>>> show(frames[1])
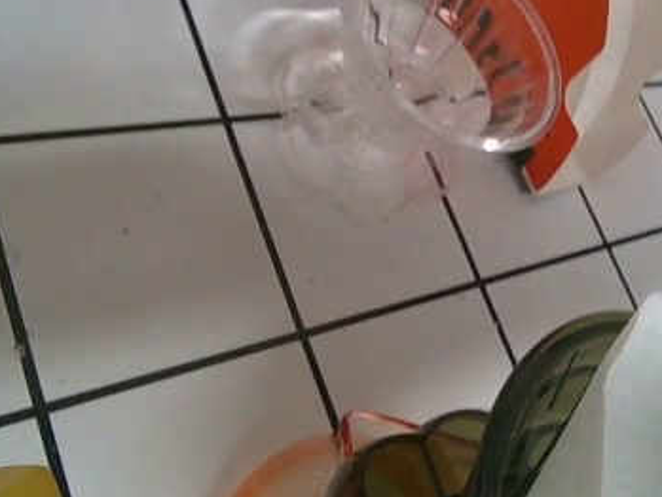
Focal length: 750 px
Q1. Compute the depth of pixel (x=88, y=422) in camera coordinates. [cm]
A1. Maybe 26.3 cm.

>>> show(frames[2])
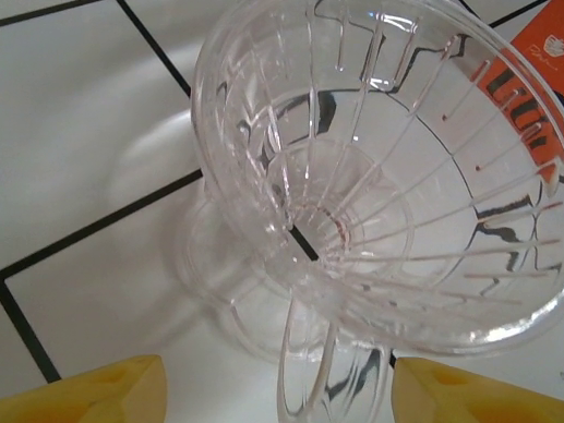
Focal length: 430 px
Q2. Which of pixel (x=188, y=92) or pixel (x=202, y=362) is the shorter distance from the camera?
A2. Closer: pixel (x=202, y=362)

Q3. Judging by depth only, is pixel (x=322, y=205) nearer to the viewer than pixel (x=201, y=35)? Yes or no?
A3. Yes.

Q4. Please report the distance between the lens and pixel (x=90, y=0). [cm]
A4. Maybe 19.6 cm.

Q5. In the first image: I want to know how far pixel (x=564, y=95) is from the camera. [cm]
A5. 34.8 cm from the camera.

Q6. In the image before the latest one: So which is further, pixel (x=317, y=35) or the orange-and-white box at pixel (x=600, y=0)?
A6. Pixel (x=317, y=35).

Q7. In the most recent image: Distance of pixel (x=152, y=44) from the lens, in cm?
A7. Its depth is about 19.6 cm.

